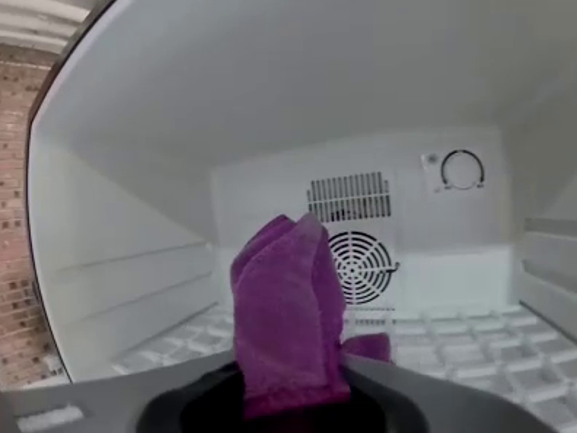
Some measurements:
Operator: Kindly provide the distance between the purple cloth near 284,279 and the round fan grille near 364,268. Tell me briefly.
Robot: The distance is about 15.0 centimetres.
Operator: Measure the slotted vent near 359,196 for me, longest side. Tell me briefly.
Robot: It's about 8.5 centimetres long.
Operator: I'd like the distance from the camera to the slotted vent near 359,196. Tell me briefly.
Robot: The slotted vent near 359,196 sits about 21.8 centimetres away.
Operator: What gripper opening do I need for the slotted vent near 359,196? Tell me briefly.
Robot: I'd say 4.6 centimetres.
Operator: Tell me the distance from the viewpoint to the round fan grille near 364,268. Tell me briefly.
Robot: It's 21.8 centimetres away.
